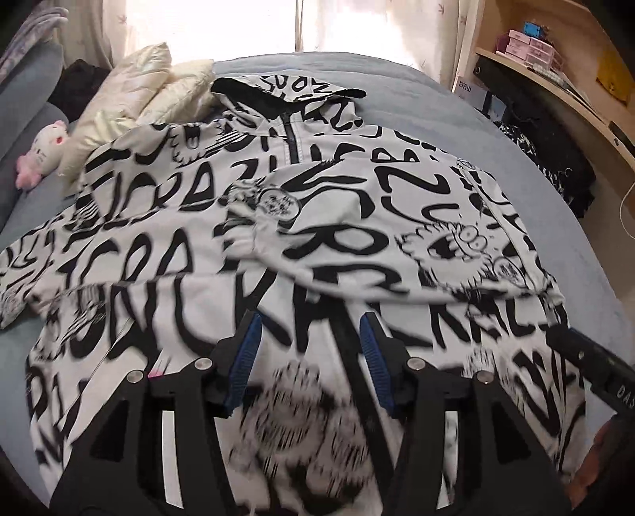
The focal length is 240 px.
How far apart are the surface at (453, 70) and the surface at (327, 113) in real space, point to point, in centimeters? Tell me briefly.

The Euclidean distance from the surface at (453, 70) to the surface at (327, 113) measures 136 cm.

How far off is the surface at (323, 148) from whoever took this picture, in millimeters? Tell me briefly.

The range from the camera to the surface at (323, 148) is 377 mm.

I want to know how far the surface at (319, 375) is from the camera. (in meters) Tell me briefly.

The distance between the lens and the surface at (319, 375) is 0.18 m.

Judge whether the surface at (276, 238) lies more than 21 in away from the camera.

No

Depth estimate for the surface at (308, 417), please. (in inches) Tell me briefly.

The camera is separated from the surface at (308, 417) by 6 in.

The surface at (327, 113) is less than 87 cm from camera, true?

Yes

